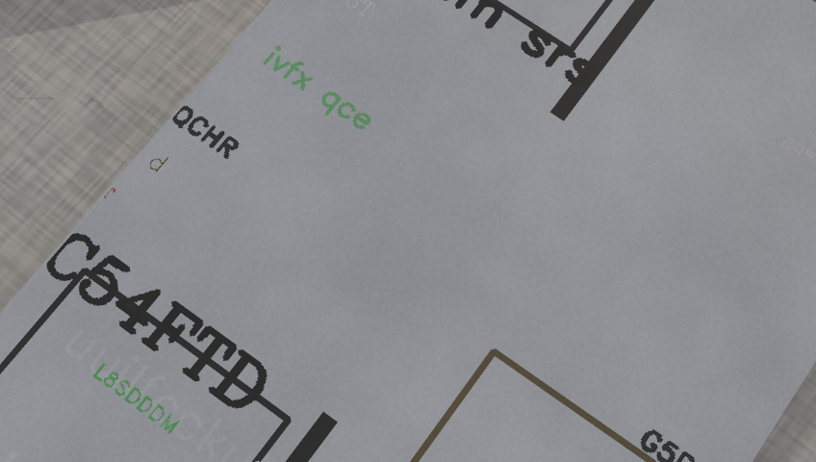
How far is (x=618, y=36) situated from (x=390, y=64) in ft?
0.174

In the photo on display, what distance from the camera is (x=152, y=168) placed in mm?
292

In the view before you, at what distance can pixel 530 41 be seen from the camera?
0.305 m

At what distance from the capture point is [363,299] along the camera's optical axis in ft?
0.930

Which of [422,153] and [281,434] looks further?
[422,153]

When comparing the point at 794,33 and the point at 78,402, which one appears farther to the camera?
the point at 794,33

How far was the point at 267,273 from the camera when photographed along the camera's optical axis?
28.5 cm

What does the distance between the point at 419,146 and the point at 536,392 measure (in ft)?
0.198

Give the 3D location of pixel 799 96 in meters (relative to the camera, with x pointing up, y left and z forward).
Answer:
(0.030, -0.089, 0.302)

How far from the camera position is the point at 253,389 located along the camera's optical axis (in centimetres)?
27.6

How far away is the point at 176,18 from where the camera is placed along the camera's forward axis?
0.321 meters

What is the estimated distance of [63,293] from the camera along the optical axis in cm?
28.2

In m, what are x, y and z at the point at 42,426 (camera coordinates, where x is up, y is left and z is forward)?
(-0.040, 0.075, 0.272)

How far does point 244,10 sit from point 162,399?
101mm

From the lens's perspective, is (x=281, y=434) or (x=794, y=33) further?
(x=794, y=33)

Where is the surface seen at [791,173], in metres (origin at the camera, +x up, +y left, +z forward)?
(0.013, -0.085, 0.296)

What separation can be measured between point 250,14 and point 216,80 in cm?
2.9

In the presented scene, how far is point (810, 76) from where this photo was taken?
30.4 centimetres

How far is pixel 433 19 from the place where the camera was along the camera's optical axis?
30.7cm

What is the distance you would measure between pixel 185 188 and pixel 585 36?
0.097 m
